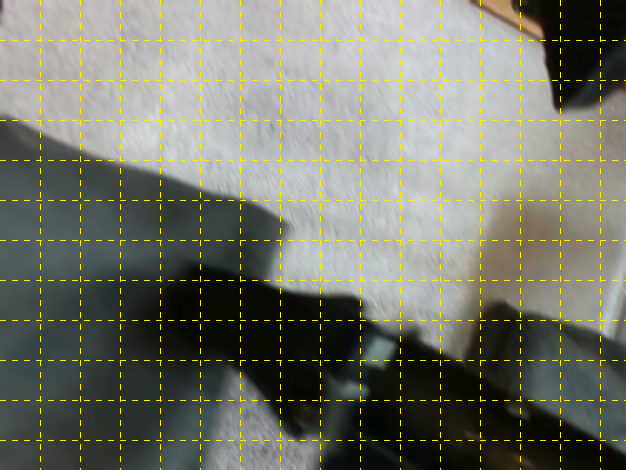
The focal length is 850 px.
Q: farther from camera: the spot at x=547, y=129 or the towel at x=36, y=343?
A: spot at x=547, y=129
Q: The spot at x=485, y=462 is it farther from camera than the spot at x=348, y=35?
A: No
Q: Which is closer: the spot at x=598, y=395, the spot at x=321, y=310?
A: spot at x=321, y=310
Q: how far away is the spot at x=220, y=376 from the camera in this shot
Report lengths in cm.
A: 41.3
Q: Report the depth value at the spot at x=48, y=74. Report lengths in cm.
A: 34.8
